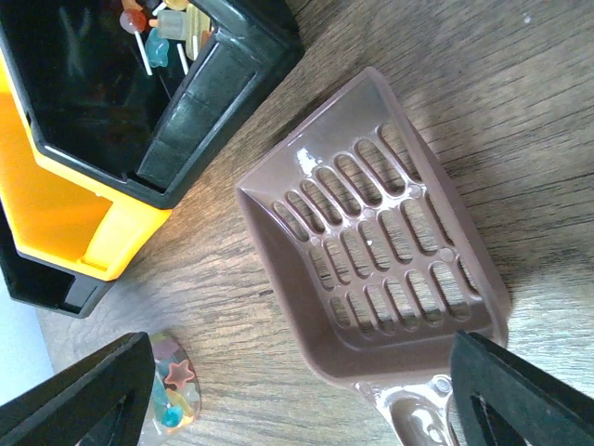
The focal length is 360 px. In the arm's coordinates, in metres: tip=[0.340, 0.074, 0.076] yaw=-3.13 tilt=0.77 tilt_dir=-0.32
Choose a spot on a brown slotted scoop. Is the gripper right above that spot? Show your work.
Brown slotted scoop: at (378, 264)
Going straight down, the gripper lands at: (409, 287)
Error right in the image ≈ -0.015 m
Error up in the image ≈ 0.006 m
Image right, in the arm's axes = (cos(yaw), sin(yaw)) = (cos(-3.13), sin(-3.13)) = (-1.000, -0.012)
Image up, in the arm's axes = (-sin(yaw), cos(yaw)) = (0.012, -1.000)
Move = error right × image right + error up × image up = -0.015 × (-1.000, -0.012) + 0.006 × (0.012, -1.000) = (0.015, -0.006) m
Target = tip + move = (0.340, 0.074) + (0.015, -0.006) = (0.355, 0.068) m
Distance to move = √(0.015² + (-0.006)²) = 0.016 m
Lined up (within 0.02 m)? 0.016 < 0.02, so yes
